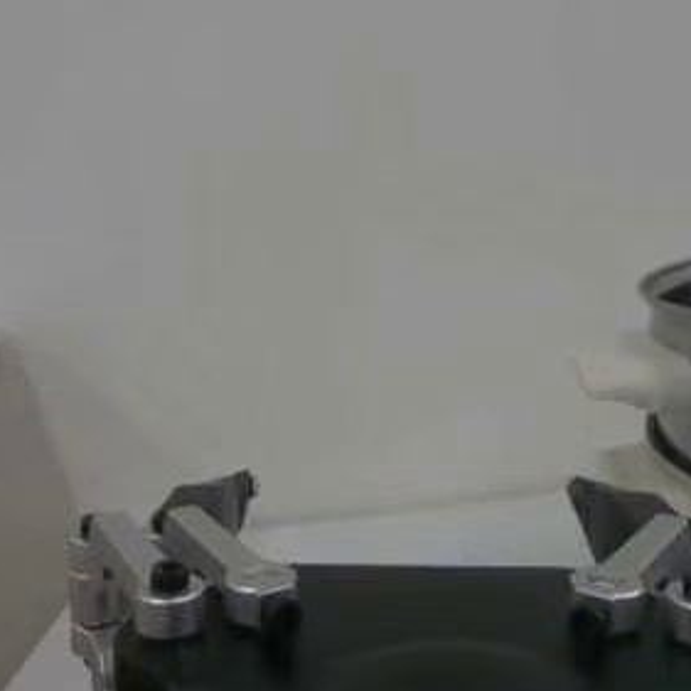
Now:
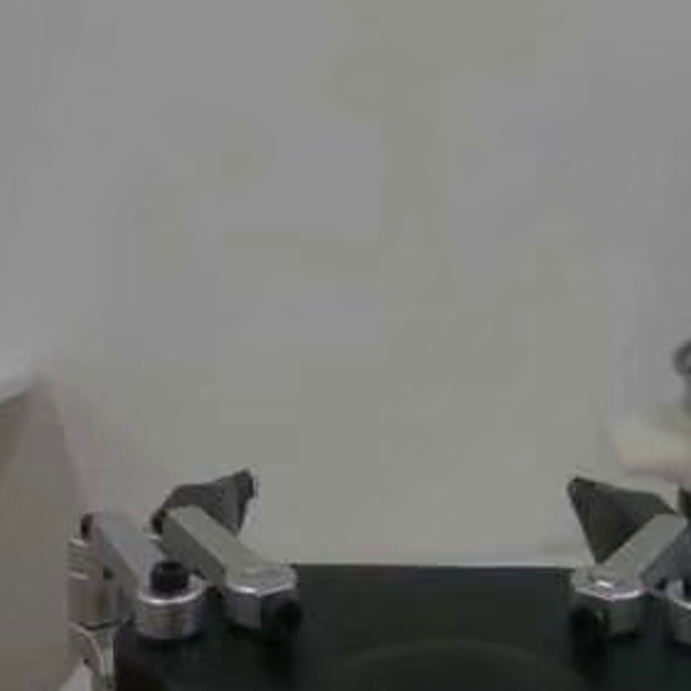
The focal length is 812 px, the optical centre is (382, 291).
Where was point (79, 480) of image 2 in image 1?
[53, 442]
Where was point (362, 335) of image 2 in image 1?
[333, 284]
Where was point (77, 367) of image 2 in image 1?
[45, 324]
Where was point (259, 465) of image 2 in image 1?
[233, 418]
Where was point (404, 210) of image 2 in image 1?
[373, 156]
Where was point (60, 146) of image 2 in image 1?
[18, 98]
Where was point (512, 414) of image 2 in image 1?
[486, 359]
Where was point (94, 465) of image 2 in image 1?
[67, 423]
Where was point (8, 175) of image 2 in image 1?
out of view
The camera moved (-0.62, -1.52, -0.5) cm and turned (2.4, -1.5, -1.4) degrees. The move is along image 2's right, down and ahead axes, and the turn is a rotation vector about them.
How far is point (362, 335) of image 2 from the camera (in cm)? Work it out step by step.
In image 1: (333, 284)
Lens distortion: small
With the camera's turn undone = (333, 284) rotated by (-2.4, 1.5, 1.4) degrees = (354, 317)
Shift in y = 317 − 335 = -18 px
Pixels from centre = 317 − 291 = 26 px
Depth = (focal length × move down − pixels from centre × move ahead) / shift = (812 × (-1.52) − 26 × (-0.5)) / (-18) = (-1234.24 − (-13)) / (-18) = -1221.24 / (-18) = 67.8 cm
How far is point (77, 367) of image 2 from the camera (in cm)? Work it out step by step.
In image 1: (45, 324)
Lens distortion: small
With the camera's turn undone = (45, 324) rotated by (-2.4, 1.5, 1.4) degrees = (68, 350)
Shift in y = 350 − 367 = -17 px
Pixels from centre = 350 − 291 = 59 px
Depth = (focal length × move down − pixels from centre × move ahead) / shift = (812 × (-1.52) − 59 × (-0.5)) / (-17) = (-1234.24 − (-29.5)) / (-17) = -1204.74 / (-17) = 70.9 cm
